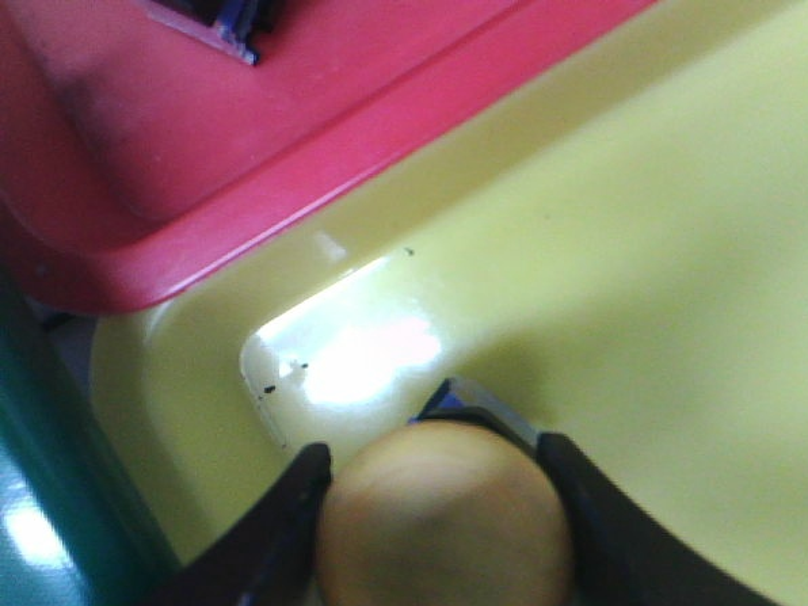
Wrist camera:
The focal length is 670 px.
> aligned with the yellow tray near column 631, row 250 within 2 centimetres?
No
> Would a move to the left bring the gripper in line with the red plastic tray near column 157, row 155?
Yes
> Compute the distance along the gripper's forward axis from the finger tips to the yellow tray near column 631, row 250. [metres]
Approx. 0.07 metres
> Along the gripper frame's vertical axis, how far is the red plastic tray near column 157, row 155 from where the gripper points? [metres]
Up 0.05 metres
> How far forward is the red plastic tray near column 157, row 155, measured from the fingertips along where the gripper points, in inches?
Approx. 3 inches
